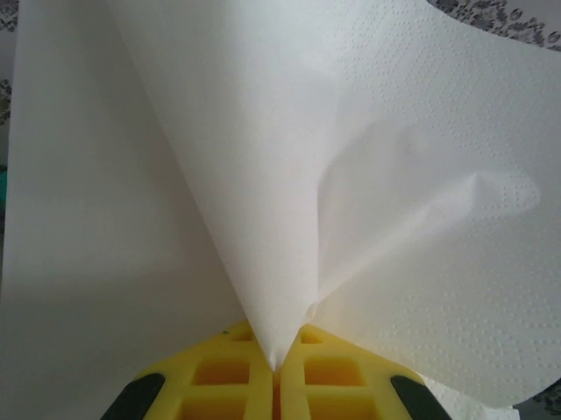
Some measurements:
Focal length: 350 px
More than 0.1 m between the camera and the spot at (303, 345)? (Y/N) N
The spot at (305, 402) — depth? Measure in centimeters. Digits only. 6
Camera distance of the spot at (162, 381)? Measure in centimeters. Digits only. 6
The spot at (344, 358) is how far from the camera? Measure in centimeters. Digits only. 7
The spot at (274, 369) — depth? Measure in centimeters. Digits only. 7
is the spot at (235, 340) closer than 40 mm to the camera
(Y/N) N
